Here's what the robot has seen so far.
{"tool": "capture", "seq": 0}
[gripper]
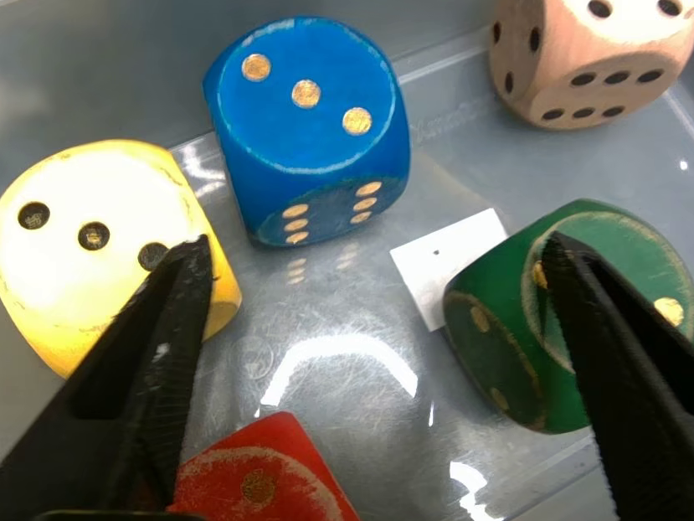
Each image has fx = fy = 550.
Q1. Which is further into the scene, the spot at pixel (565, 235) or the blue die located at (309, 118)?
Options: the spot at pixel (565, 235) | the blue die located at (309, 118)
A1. the blue die located at (309, 118)

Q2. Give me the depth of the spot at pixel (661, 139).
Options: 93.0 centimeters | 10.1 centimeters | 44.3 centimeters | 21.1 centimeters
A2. 21.1 centimeters

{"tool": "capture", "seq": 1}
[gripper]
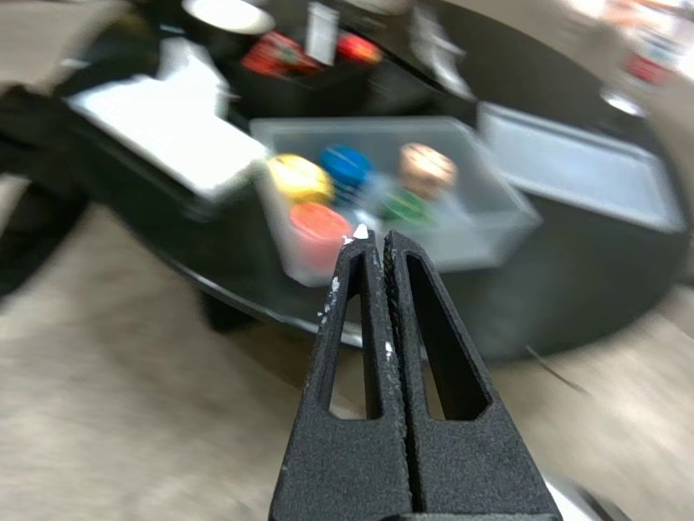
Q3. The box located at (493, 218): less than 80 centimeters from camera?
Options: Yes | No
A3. Yes

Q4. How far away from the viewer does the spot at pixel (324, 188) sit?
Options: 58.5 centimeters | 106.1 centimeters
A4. 58.5 centimeters

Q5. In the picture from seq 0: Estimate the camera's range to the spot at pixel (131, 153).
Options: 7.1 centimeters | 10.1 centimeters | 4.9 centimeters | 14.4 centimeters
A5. 14.4 centimeters

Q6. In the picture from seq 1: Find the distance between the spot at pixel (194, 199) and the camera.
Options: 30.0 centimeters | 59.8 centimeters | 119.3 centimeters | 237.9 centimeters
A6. 59.8 centimeters

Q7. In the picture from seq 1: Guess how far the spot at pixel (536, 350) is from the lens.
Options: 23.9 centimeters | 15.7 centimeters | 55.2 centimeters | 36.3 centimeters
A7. 55.2 centimeters

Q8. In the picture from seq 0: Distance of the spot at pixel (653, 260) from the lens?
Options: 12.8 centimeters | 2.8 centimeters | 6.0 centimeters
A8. 12.8 centimeters

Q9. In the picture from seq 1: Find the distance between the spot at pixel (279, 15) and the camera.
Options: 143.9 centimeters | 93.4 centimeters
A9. 93.4 centimeters

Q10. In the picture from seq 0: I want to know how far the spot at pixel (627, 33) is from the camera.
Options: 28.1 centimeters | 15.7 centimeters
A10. 15.7 centimeters

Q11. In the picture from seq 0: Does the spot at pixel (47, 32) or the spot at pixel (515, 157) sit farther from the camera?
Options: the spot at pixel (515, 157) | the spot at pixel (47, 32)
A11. the spot at pixel (515, 157)

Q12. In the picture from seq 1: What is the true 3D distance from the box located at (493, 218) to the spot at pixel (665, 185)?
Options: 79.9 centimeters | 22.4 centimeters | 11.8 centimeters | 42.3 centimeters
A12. 42.3 centimeters

